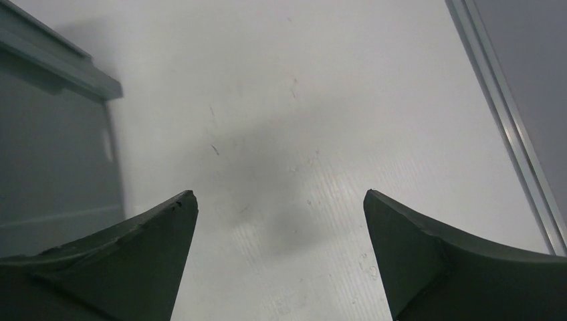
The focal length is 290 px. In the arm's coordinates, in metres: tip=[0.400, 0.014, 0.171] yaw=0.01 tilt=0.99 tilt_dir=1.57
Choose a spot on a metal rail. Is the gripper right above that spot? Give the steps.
Metal rail: pixel (509, 120)
Going straight down, the gripper lands at: (282, 196)
Error right in the picture ≈ 0.247 m
Error up in the picture ≈ 0.079 m
Picture right, in the arm's axes = (cos(yaw), sin(yaw)) = (cos(0.01), sin(0.01)) = (1.000, 0.010)
Picture up, in the arm's axes = (-sin(yaw), cos(yaw)) = (-0.010, 1.000)
Move = error right × picture right + error up × picture up = 0.247 × (1.000, 0.010) + 0.079 × (-0.010, 1.000) = (0.246, 0.081) m
Goal = tip + move = (0.400, 0.014) + (0.246, 0.081) = (0.646, 0.095) m
Distance to move = √(0.246² + 0.081²) = 0.259 m
Lined up (within 0.02 m)? 0.259 ≥ 0.02, so no
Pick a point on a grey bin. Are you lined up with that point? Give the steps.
Grey bin: pixel (53, 168)
Going straight down, the gripper lands at: (282, 196)
Error right in the picture ≈ -0.163 m
Error up in the picture ≈ 0.021 m
Picture right, in the arm's axes = (cos(yaw), sin(yaw)) = (cos(0.01), sin(0.01)) = (1.000, 0.010)
Picture up, in the arm's axes = (-sin(yaw), cos(yaw)) = (-0.010, 1.000)
Move = error right × picture right + error up × picture up = -0.163 × (1.000, 0.010) + 0.021 × (-0.010, 1.000) = (-0.163, 0.019) m
Goal = tip + move = (0.400, 0.014) + (-0.163, 0.019) = (0.237, 0.033) m
Distance to move = √((-0.163)² + 0.019²) = 0.164 m
Lined up (within 0.02 m)? 0.164 ≥ 0.02, so no
